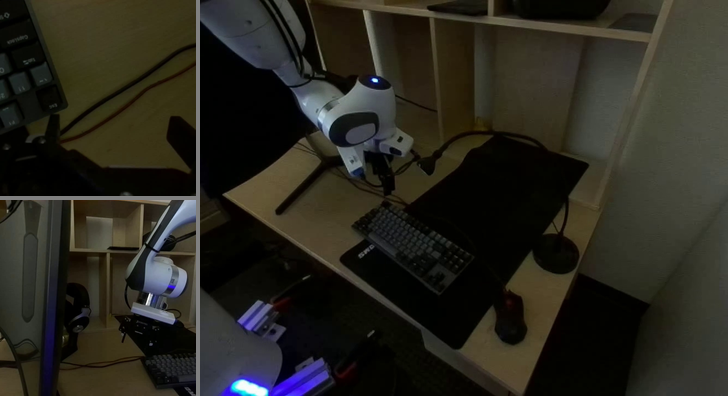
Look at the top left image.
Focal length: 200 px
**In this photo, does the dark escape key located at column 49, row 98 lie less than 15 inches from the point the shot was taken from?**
Yep.

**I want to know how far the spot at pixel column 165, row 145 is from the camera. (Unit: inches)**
11.2 inches.

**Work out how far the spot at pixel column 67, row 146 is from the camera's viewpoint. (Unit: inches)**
9.1 inches.

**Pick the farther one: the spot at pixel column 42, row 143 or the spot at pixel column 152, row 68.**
The spot at pixel column 152, row 68.

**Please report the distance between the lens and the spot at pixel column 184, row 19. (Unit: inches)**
9.4 inches.

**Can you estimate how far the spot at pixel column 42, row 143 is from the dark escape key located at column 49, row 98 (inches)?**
3.1 inches.

